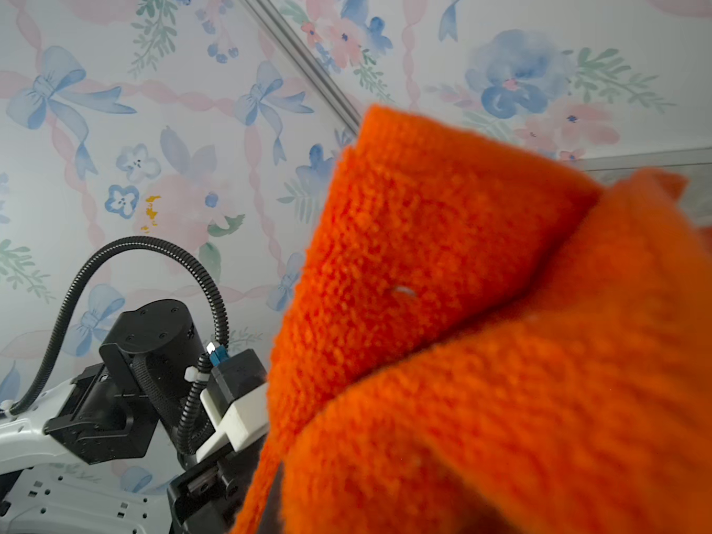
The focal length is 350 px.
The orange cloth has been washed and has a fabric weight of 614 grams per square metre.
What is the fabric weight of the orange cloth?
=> 614 grams per square metre
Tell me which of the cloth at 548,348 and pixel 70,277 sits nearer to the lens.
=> cloth at 548,348
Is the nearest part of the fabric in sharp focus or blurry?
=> Somewhat blurry
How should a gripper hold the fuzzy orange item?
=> Pinch a fold of it firmly, since it is soft and bends easily.
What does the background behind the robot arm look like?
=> It is a pale surface printed with pastel flowers, ribbons and bows.
